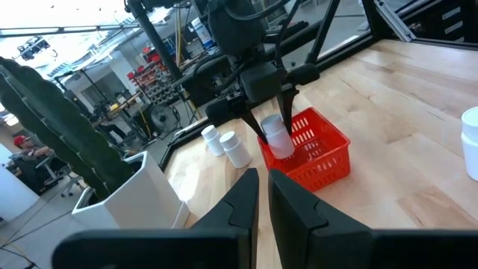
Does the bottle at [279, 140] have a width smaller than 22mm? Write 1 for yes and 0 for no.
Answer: 0
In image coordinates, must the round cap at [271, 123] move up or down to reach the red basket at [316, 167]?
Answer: down
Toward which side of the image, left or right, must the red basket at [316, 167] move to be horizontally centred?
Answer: left
